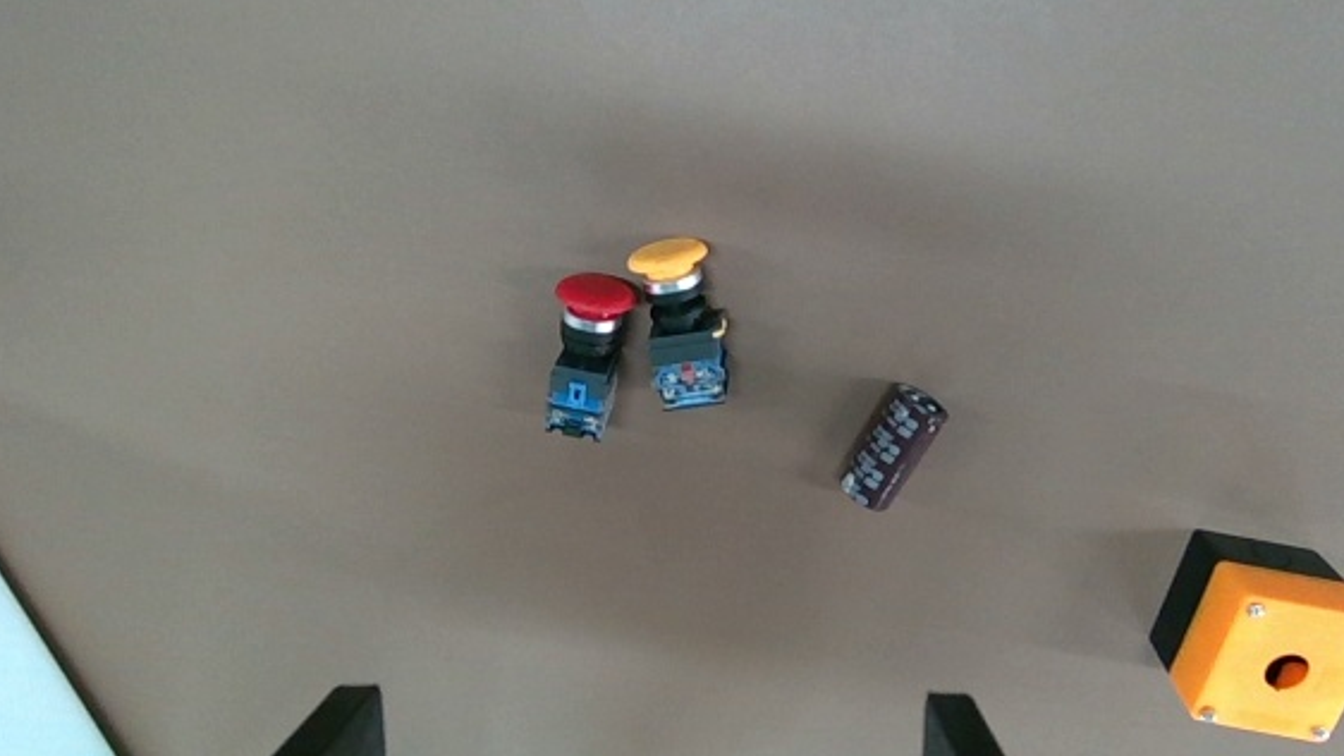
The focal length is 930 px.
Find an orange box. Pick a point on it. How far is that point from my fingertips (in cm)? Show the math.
Where the fingertips would meet: pixel (662, 716), depth: about 16.4 cm
Orange box: pixel (1268, 642), depth: about 45.1 cm
Forward = object depth - fingertip depth = 45.1 - 16.4 = 28.7 cm
Right of the fingertips: about 27.9 cm
Down from the fingertips: about 7.0 cm
Distance = sqrt(forward^2 + right^2 + down^2) = sqrt(28.7^2 + 27.9^2 + 7.0^2) = 40.6 cm
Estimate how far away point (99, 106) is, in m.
0.454
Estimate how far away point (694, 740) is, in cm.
57.9
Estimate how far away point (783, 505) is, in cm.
51.1
